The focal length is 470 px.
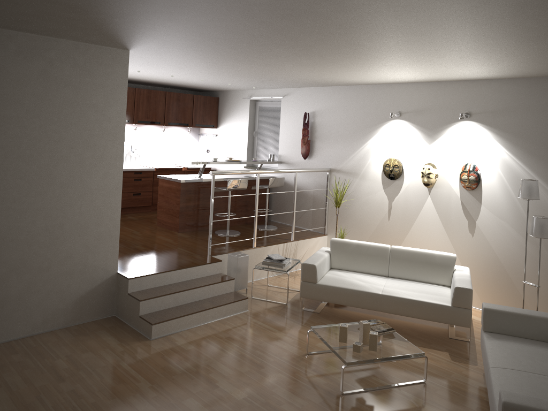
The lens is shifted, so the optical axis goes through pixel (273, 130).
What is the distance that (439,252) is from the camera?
17.7 feet

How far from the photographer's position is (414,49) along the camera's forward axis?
4086mm

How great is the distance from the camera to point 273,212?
8.29 m

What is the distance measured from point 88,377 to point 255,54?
3.21m

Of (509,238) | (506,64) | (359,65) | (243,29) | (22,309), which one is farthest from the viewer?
(509,238)

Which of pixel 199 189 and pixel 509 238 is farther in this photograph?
pixel 199 189

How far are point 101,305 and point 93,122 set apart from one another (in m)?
1.89

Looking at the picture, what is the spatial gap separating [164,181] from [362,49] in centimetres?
427

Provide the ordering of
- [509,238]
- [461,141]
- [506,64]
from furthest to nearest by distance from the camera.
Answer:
[461,141], [509,238], [506,64]

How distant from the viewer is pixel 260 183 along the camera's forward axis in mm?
8100

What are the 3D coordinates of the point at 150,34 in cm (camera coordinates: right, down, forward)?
(-106, -83, 404)

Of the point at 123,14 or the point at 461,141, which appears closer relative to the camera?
the point at 123,14

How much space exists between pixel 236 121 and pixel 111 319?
487 cm

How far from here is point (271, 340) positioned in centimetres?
454

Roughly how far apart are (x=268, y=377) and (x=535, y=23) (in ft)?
10.9

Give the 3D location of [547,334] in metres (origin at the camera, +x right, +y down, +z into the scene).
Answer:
(2.28, 1.70, 3.91)

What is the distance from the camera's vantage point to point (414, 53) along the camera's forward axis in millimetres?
4288

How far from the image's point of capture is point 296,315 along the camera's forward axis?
205 inches

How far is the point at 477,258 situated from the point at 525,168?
1253mm

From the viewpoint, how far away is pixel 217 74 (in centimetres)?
670

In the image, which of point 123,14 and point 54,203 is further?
point 54,203

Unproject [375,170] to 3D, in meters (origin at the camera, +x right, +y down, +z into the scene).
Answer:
(1.48, 0.59, 6.82)

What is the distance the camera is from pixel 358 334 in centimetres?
420
